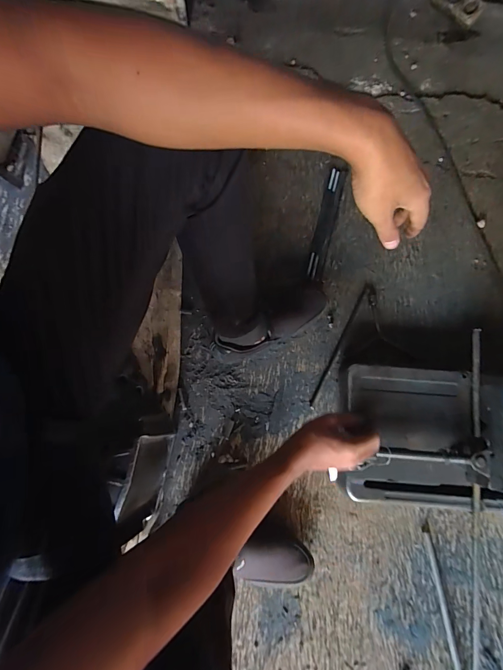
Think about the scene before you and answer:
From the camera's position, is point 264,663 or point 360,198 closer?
point 360,198

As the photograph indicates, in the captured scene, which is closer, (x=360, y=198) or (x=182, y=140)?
(x=182, y=140)

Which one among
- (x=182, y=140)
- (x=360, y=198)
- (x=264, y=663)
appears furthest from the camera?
(x=264, y=663)

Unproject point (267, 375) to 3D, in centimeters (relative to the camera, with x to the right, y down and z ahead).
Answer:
(3.4, 8.9, 71.2)

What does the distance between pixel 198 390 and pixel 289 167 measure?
1.941ft

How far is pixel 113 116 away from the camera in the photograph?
24.7cm

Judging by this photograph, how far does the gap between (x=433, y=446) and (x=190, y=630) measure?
1.575 feet

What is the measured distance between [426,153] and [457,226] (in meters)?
0.207

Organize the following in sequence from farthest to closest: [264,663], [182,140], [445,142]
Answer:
1. [445,142]
2. [264,663]
3. [182,140]

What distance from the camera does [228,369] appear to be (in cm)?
71.7

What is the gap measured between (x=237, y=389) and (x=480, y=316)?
54.7 centimetres

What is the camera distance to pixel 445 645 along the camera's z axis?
591 mm

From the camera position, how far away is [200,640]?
40.3 centimetres

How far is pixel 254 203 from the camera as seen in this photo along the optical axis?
79.9 centimetres

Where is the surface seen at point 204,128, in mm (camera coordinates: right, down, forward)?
(-37, -165, 260)

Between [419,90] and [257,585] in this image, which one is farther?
[419,90]

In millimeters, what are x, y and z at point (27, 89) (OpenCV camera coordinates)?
(-145, -159, 211)

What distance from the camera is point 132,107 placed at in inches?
9.46

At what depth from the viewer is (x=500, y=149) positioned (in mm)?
816

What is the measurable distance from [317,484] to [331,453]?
25.8 centimetres

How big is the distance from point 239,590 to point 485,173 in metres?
1.082

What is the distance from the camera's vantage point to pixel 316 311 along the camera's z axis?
68.7 centimetres

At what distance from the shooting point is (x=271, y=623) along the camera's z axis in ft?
1.975
